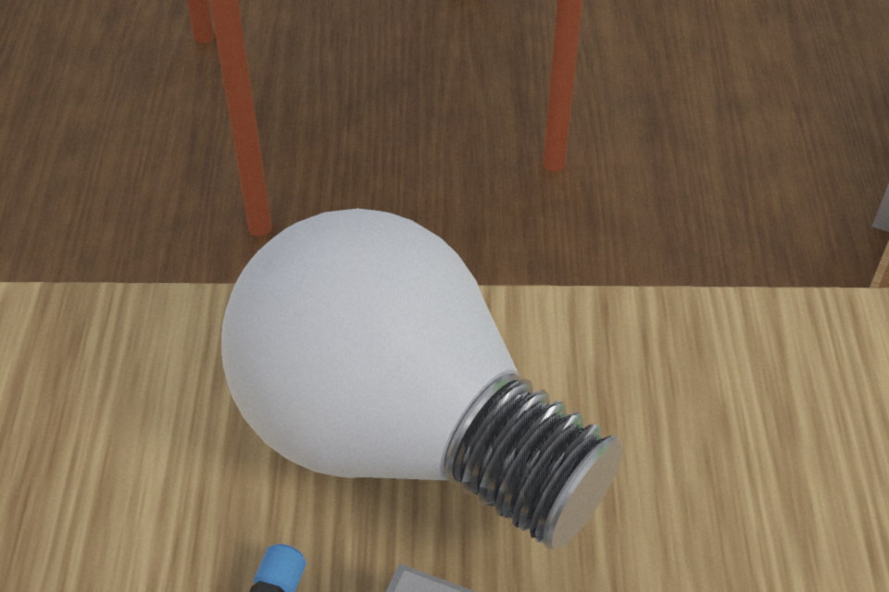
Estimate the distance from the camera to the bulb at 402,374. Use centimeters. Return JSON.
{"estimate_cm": 24.0}
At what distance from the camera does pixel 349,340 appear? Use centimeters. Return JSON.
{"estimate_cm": 23.8}
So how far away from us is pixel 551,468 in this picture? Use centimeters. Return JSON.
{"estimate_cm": 23.6}
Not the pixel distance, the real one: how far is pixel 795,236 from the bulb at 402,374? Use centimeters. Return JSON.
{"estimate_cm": 136.5}
